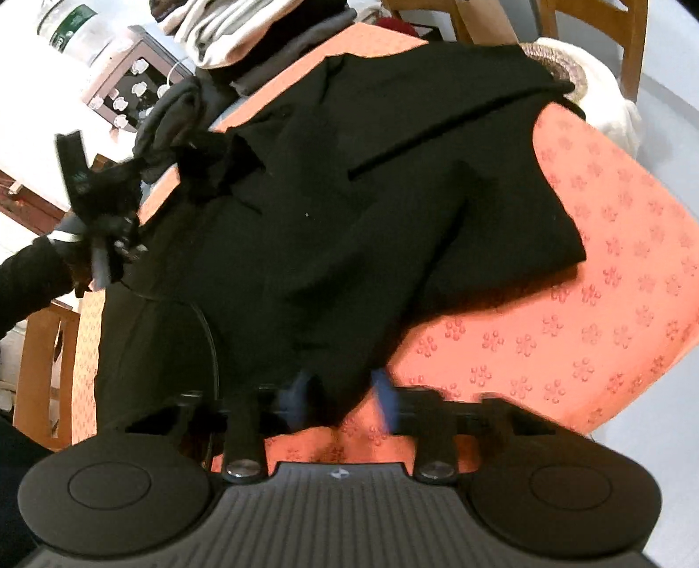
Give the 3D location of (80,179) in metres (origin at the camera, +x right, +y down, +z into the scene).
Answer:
(-0.260, -0.104, 0.227)

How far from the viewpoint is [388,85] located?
281 mm

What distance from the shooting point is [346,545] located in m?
0.036

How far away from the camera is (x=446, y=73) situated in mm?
249

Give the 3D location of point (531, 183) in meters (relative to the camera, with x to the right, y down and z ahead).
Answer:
(0.110, -0.061, 0.169)

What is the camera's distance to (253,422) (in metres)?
0.073

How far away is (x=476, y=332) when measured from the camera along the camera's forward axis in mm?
158

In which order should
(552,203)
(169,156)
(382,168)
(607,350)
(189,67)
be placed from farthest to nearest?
(189,67), (169,156), (382,168), (552,203), (607,350)

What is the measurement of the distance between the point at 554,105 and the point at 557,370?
0.640 feet

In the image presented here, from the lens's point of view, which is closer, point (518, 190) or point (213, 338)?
point (518, 190)

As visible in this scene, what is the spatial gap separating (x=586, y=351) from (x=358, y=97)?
29.7cm

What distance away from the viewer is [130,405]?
0.279 m

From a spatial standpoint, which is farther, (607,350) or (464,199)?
(464,199)

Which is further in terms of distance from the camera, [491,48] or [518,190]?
[491,48]

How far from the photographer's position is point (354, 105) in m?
0.290

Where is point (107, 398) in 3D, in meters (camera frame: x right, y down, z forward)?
(-0.312, 0.145, 0.318)

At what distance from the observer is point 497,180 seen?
0.181 meters

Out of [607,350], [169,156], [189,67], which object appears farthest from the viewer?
[189,67]

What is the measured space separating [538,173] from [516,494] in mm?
187

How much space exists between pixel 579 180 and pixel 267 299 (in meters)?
0.229

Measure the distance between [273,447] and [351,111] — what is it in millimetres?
292

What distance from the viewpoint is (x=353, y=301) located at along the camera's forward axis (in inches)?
6.97

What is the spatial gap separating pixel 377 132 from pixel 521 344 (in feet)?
0.651
